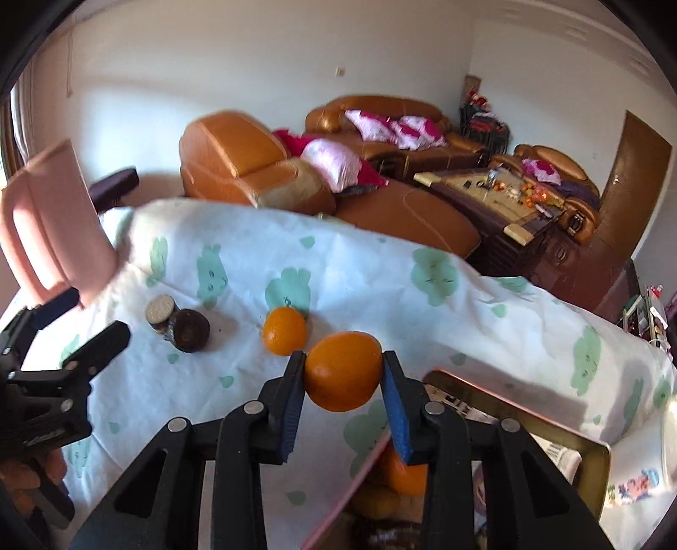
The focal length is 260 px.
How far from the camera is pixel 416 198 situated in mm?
1302

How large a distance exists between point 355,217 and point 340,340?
1.062 meters

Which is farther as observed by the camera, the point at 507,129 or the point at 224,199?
the point at 507,129

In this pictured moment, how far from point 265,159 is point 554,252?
2.844m

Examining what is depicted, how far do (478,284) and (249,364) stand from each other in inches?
8.08

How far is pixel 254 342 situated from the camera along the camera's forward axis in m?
0.216

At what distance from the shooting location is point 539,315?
0.177m

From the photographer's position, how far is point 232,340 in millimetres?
216

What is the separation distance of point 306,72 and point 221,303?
2.600m

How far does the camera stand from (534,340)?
17.0 centimetres

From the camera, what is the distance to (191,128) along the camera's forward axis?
102.1 centimetres

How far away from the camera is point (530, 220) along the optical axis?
47.34 inches

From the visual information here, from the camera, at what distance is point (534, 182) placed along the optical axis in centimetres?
211.8

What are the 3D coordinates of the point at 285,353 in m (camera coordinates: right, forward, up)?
(-0.045, 0.202, -0.050)

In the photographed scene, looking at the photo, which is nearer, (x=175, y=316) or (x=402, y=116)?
(x=175, y=316)

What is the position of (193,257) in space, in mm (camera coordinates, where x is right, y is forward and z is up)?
(-159, 245, 36)

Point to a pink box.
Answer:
[593,455]

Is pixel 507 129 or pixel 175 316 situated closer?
pixel 175 316
